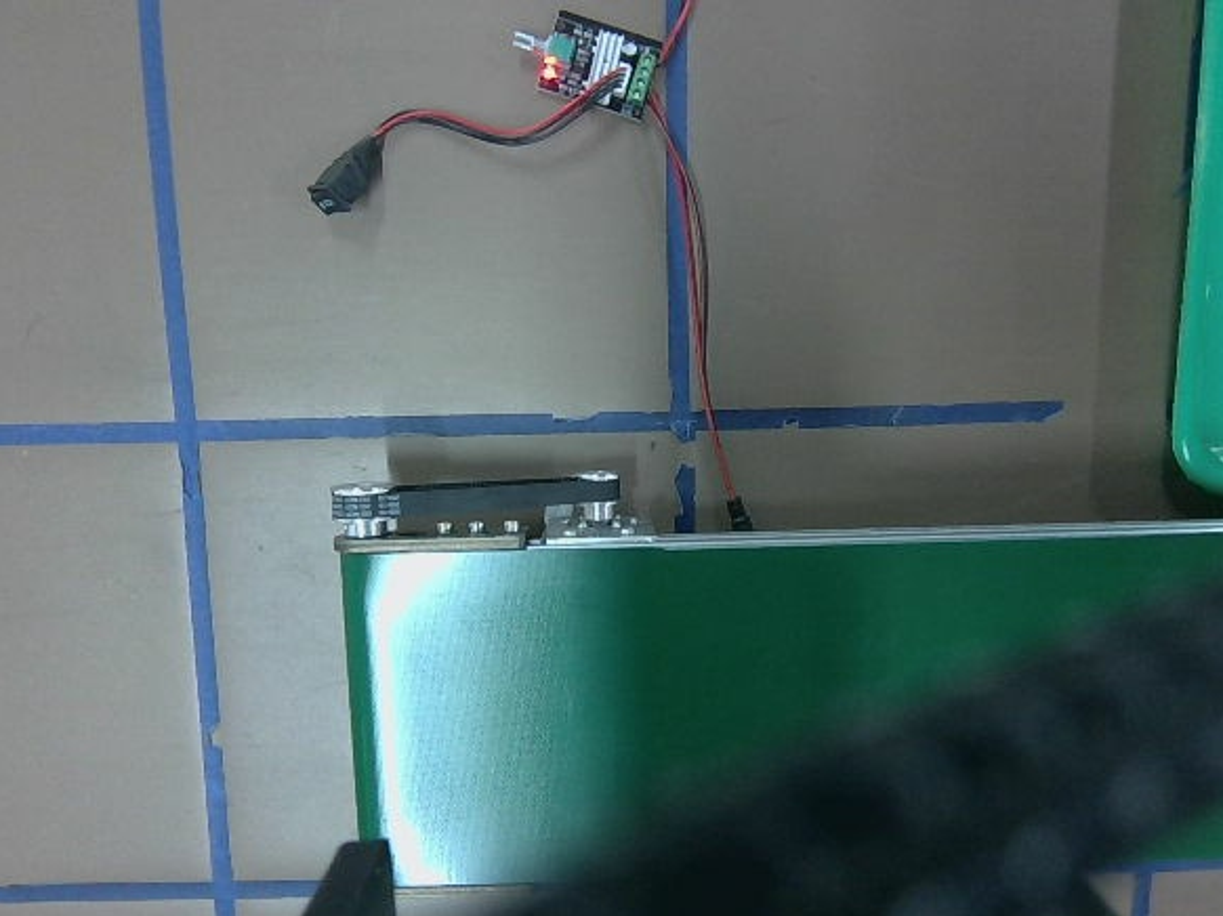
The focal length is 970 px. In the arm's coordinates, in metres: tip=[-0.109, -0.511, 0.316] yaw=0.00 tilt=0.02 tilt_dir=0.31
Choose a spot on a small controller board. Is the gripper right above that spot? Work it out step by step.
Small controller board: pixel (585, 51)
Spot straight below the gripper: (627, 580)
Gap right in the picture ~ -0.013 m
Gap up in the picture ~ 0.234 m
Picture right, in the arm's axes = (cos(yaw), sin(yaw)) = (cos(0.00), sin(0.00)) = (1.000, 0.000)
Picture up, in the arm's axes = (-sin(yaw), cos(yaw)) = (0.000, 1.000)
Move = gap right * picture right + gap up * picture up = -0.013 * (1.000, 0.000) + 0.234 * (0.000, 1.000) = (-0.013, 0.234) m
New position = tip + move = (-0.109, -0.511) + (-0.013, 0.234) = (-0.122, -0.277) m
Length of the move = sqrt((-0.013)**2 + 0.234**2) = 0.234 m
Lined up (within 0.02 m)? 0.234 >= 0.02, so no
